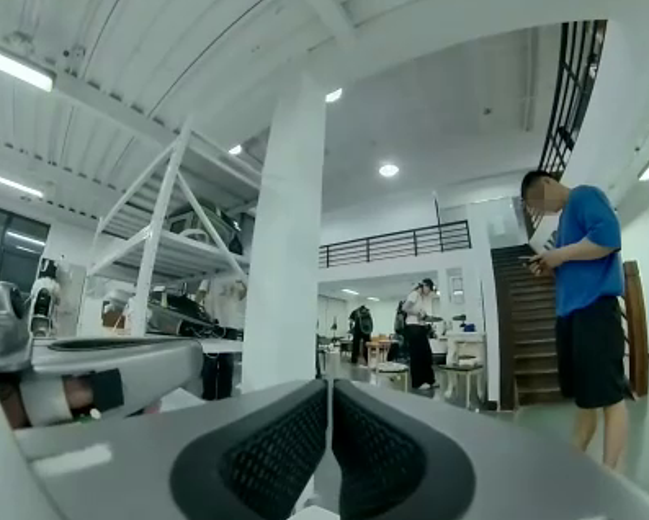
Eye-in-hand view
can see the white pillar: True.
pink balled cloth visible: False.
